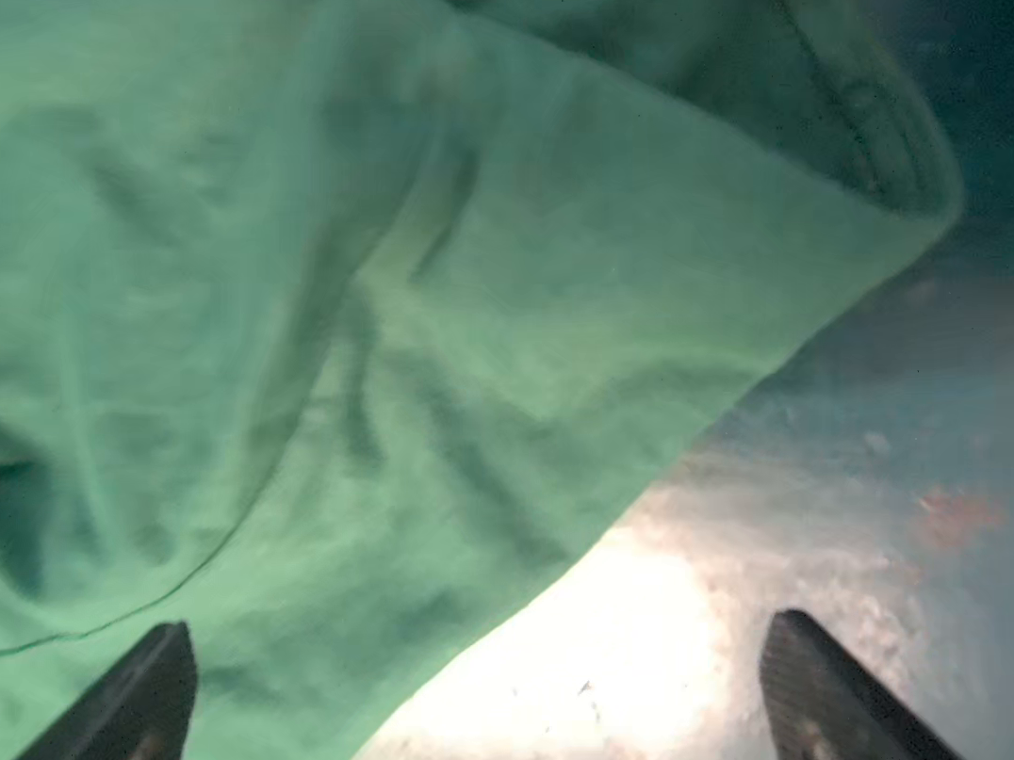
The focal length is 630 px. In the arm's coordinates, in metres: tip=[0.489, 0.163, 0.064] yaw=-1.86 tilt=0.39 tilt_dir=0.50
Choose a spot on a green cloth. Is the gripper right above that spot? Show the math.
Green cloth: at (216, 177)
Going straight down, the gripper lands at: (505, 510)
Offset right in the picture ≈ -0.066 m
Offset up in the picture ≈ 0.065 m
Picture right, in the arm's axes = (cos(yaw), sin(yaw)) = (cos(-1.86), sin(-1.86)) = (-0.285, -0.958)
Picture up, in the arm's axes = (-sin(yaw), cos(yaw)) = (0.958, -0.285)
Move = offset right * picture right + offset up * picture up = -0.066 * (-0.285, -0.958) + 0.065 * (0.958, -0.285) = (0.081, 0.045) m
Goal = tip + move = (0.489, 0.163) + (0.081, 0.045) = (0.570, 0.208) m
Distance to move = sqrt(0.081^2 + 0.045^2) = 0.093 m
Lined up (within 0.02 m)? 0.093 >= 0.02, so no
